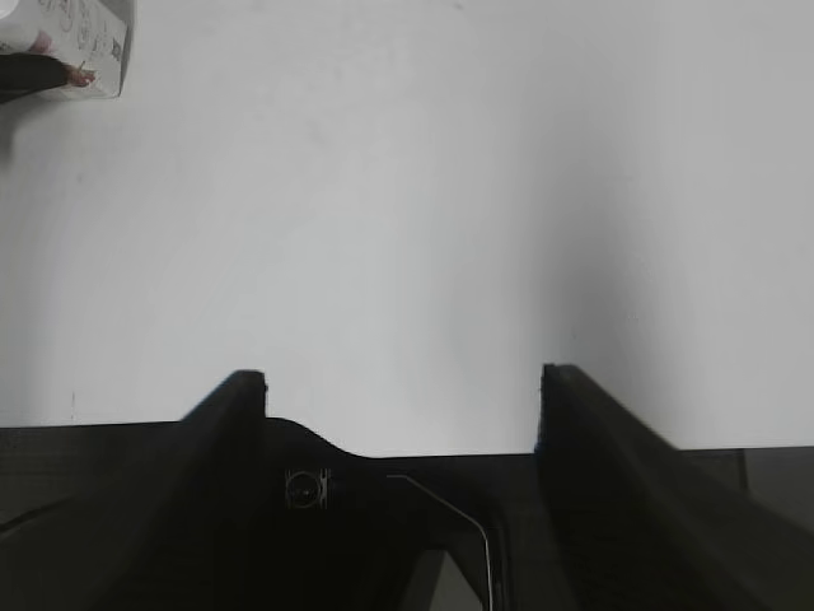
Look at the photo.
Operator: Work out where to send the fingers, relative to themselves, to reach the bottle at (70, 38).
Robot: Left: 184 millimetres, up: 51 millimetres, forward: 290 millimetres.
